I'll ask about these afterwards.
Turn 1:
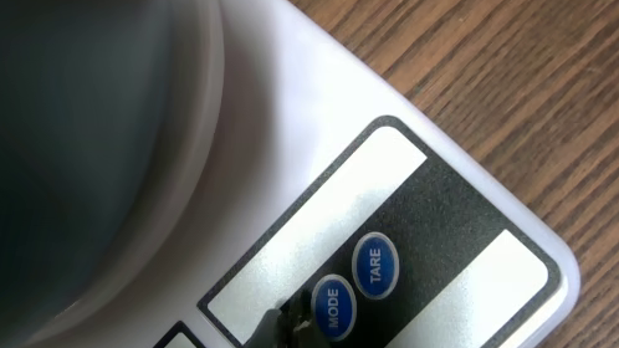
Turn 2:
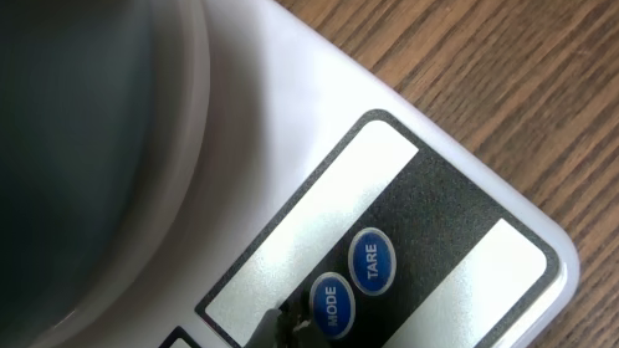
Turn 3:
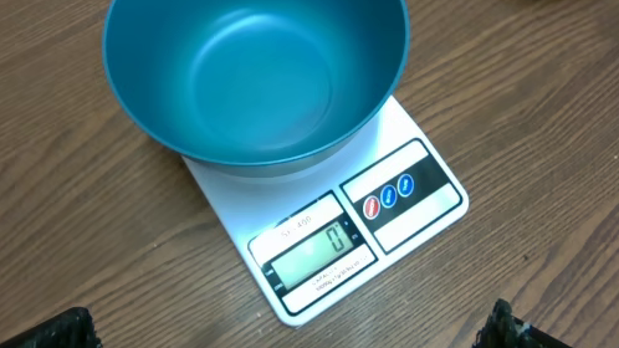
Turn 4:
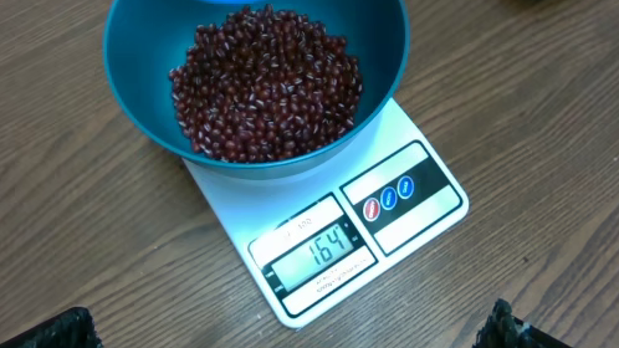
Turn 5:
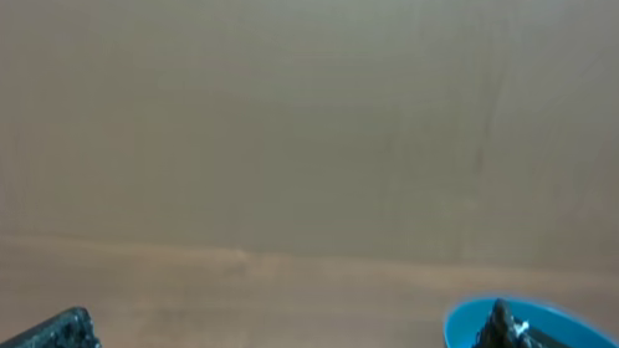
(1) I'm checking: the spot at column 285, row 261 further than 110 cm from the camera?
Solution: no
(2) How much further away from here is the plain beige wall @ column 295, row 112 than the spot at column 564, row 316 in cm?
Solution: 21.1 cm
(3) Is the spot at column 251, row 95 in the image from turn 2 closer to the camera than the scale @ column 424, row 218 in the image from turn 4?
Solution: yes
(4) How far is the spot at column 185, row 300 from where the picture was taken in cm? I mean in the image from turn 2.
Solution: 10.0 cm
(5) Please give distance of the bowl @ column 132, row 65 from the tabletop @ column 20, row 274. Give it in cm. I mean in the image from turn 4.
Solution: 16.8 cm
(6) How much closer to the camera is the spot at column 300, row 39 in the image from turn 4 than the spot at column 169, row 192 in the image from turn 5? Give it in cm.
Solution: 37.5 cm
